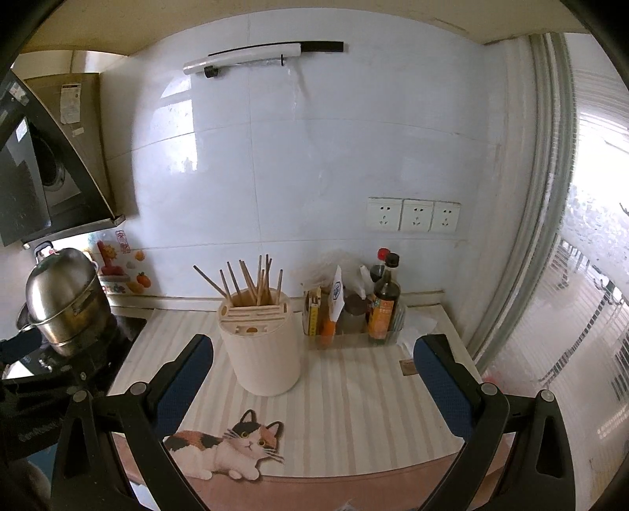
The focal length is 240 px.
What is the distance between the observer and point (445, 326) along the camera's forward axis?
25.45 inches

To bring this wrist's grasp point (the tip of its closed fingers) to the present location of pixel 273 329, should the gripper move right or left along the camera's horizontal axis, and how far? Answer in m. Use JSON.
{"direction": "left", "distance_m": 0.070}

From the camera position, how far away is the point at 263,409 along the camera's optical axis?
458 mm

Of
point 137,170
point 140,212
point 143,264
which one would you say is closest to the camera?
point 137,170

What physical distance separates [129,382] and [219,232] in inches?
19.67

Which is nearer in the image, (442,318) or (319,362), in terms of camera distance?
(319,362)

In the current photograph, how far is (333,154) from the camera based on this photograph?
0.502 m

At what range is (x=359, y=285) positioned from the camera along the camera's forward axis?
22.93 inches

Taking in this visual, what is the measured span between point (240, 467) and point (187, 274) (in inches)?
21.74

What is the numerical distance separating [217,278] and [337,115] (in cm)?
54.6

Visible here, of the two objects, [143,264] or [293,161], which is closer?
[293,161]

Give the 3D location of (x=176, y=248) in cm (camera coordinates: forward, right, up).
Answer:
(62.2, -39.5, 5.5)

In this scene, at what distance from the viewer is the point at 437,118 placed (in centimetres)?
44.5

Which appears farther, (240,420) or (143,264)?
(143,264)

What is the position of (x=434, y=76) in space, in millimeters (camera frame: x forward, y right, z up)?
(384, 286, 452)

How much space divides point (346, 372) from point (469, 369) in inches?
13.36

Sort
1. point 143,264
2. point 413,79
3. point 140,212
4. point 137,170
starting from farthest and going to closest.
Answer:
point 143,264 → point 140,212 → point 137,170 → point 413,79

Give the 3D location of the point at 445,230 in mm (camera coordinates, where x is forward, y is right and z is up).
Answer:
(602, 369, 104)

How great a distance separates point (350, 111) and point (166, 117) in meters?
0.437

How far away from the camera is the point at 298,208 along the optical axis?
1.878 ft

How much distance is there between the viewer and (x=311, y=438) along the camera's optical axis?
400mm

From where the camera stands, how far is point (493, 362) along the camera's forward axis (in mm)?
565

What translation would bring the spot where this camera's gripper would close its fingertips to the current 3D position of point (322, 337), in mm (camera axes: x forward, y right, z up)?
(449, 21, -134)

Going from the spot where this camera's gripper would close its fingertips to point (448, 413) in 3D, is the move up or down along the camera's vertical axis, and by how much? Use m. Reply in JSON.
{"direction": "down", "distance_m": 0.021}

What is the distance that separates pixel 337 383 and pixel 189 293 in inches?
20.83

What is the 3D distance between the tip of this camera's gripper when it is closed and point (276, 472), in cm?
41.2

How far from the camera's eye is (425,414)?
1.387 feet
